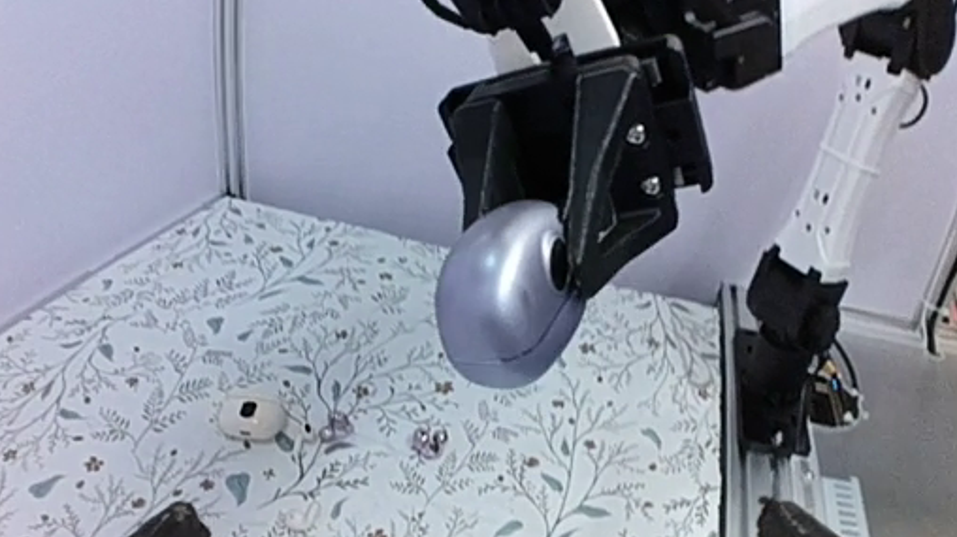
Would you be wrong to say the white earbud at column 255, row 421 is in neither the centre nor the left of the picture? yes
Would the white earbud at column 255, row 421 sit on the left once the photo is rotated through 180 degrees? no
